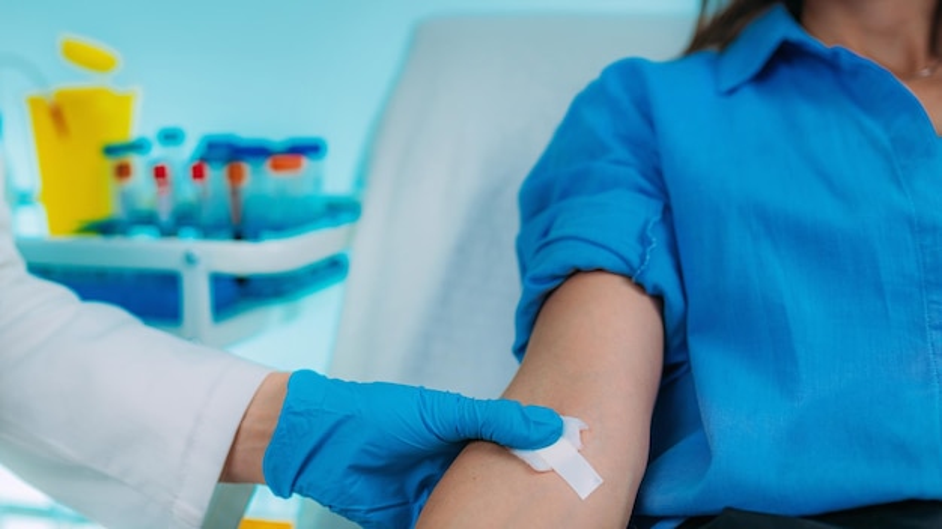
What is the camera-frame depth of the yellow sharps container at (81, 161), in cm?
146.0
